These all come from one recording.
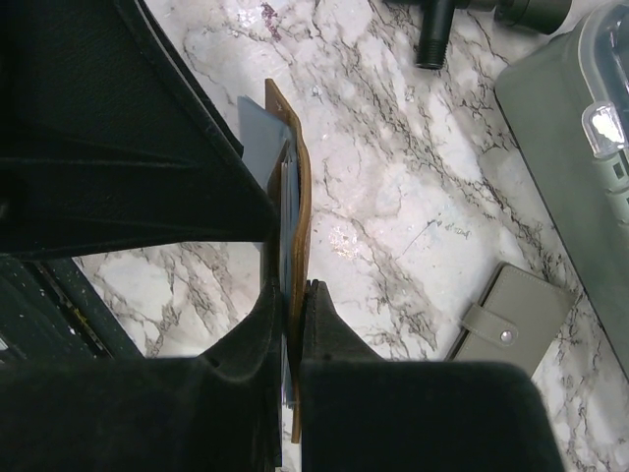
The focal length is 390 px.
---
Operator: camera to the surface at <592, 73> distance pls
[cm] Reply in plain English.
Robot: The camera is separated from the surface at <592, 73> by 18.2cm.
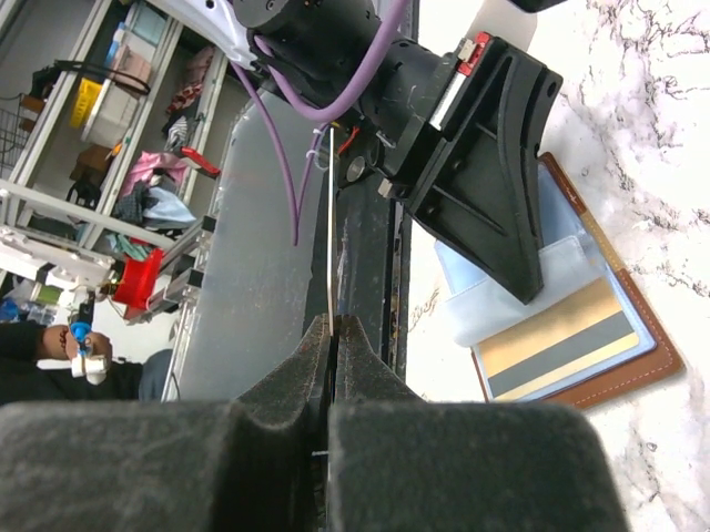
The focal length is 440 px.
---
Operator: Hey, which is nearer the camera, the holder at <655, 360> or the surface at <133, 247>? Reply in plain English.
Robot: Between the holder at <655, 360> and the surface at <133, 247>, the one closer to the camera is the holder at <655, 360>.
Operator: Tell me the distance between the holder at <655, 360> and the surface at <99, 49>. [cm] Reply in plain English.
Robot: A string stretched from the holder at <655, 360> to the surface at <99, 49> would measure 269.6cm.
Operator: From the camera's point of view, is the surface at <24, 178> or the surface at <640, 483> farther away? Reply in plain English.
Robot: Looking at the surface at <640, 483> and the surface at <24, 178>, the one further back is the surface at <24, 178>.
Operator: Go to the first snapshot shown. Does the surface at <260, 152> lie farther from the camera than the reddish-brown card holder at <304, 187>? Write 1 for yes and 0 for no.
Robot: 1
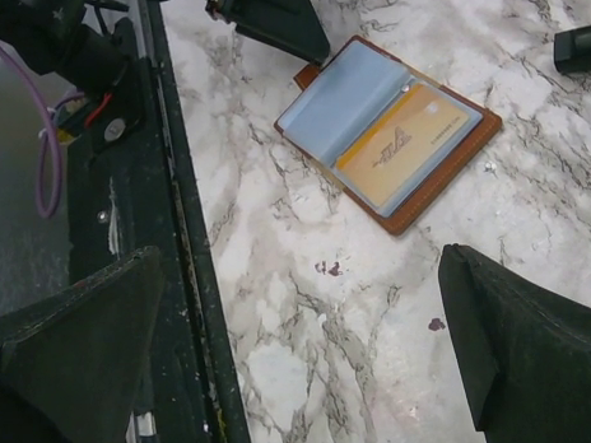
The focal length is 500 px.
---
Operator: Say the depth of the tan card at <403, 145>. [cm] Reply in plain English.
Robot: The camera is separated from the tan card at <403, 145> by 33.5cm.
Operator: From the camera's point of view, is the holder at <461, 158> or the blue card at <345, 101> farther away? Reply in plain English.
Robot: Of the blue card at <345, 101> and the holder at <461, 158>, the camera is farther from the blue card.
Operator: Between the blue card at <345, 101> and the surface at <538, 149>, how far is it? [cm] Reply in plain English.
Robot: From the surface at <538, 149> to the blue card at <345, 101> it is 14.2cm.
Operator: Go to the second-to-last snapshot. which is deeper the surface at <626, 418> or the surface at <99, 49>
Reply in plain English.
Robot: Between the surface at <626, 418> and the surface at <99, 49>, the greater distance from the camera belongs to the surface at <99, 49>.
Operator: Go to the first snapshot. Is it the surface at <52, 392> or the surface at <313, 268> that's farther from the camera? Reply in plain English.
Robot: Between the surface at <52, 392> and the surface at <313, 268>, the object deeper in the scene is the surface at <313, 268>.
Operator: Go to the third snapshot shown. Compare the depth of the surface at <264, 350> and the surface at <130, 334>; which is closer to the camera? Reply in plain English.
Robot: Of the surface at <264, 350> and the surface at <130, 334>, the camera is closer to the surface at <130, 334>.
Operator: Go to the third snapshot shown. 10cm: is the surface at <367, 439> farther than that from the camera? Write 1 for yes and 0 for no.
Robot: 1
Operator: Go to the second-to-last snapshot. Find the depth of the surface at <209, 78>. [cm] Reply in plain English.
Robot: The range from the camera to the surface at <209, 78> is 263.3cm.
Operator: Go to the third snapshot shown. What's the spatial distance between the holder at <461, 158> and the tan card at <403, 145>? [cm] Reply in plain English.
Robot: The direct distance between the holder at <461, 158> and the tan card at <403, 145> works out to 4.1cm.
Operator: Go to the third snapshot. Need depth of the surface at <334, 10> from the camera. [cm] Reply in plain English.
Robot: The camera depth at the surface at <334, 10> is 44.1cm.
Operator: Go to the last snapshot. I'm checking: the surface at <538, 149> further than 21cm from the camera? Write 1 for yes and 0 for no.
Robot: 1
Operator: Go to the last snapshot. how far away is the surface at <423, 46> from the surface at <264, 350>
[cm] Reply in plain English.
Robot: A string stretched from the surface at <264, 350> to the surface at <423, 46> would measure 25.4cm.
